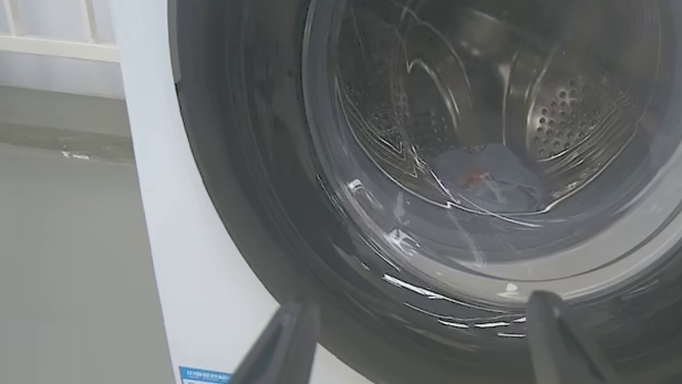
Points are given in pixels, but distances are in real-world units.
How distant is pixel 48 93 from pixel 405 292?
112.9 cm

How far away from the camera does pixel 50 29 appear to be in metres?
1.121

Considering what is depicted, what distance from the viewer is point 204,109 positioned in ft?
1.330

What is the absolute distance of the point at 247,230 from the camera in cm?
44.2

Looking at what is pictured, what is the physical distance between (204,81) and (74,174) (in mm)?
974

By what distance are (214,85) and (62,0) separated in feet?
2.810

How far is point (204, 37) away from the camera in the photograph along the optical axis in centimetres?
37.9

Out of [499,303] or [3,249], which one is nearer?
[499,303]

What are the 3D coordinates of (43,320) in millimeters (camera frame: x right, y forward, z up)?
(-415, 826, -184)

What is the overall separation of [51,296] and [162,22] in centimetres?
61.5

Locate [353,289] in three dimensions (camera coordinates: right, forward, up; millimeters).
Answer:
(12, 443, -81)

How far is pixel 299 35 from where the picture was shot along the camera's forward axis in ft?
1.279

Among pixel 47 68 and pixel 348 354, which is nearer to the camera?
pixel 348 354

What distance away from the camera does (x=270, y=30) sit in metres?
0.388

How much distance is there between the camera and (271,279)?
17.82 inches

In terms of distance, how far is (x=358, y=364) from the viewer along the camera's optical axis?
447 millimetres
